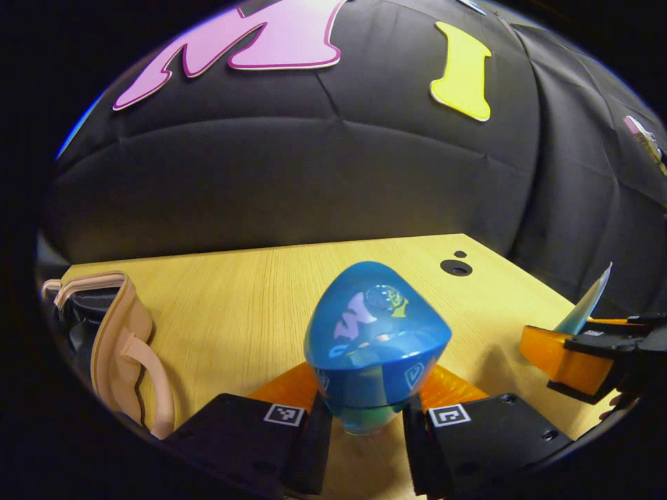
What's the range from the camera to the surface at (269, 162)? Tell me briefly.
Close to 28.6 centimetres.
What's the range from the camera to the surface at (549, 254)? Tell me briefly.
Close to 39.7 centimetres.
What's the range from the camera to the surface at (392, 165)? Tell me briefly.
Close to 32.0 centimetres.
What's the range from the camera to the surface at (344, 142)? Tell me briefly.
Close to 29.1 centimetres.
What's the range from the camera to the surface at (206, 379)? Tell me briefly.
Close to 15.7 centimetres.
